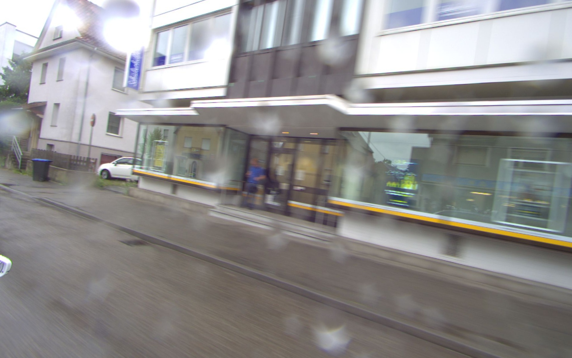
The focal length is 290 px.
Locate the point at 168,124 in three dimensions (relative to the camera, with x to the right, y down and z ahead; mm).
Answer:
(-4759, -2399, 11734)

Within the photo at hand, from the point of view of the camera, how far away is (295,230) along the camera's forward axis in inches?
326

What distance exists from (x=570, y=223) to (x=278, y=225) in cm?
670

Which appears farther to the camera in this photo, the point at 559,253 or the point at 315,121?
the point at 315,121

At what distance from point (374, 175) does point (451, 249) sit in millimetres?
2756

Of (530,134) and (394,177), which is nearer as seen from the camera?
(530,134)

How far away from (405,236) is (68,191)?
1373 centimetres

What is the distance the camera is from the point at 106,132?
19.0 meters

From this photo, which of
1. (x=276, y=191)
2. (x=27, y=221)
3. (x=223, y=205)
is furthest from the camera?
(x=276, y=191)

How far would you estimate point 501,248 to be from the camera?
596 centimetres

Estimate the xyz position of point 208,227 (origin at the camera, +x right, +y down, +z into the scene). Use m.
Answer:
(-2.15, 1.06, 8.03)

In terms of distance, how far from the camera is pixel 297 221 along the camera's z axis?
9.15 meters

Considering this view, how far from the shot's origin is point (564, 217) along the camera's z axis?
6067mm

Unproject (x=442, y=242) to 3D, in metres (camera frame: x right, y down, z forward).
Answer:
(3.46, 1.18, 6.55)

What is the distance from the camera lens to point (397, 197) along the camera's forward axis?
690 centimetres

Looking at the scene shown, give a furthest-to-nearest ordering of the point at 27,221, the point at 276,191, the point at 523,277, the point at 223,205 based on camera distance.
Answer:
the point at 276,191, the point at 223,205, the point at 27,221, the point at 523,277

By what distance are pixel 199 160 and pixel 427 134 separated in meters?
7.80

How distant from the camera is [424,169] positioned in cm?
757

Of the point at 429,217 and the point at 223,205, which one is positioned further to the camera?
the point at 223,205

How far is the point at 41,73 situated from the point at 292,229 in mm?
23241

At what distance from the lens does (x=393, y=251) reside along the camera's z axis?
6935 mm

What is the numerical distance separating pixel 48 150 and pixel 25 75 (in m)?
8.87

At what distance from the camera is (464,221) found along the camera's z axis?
700cm
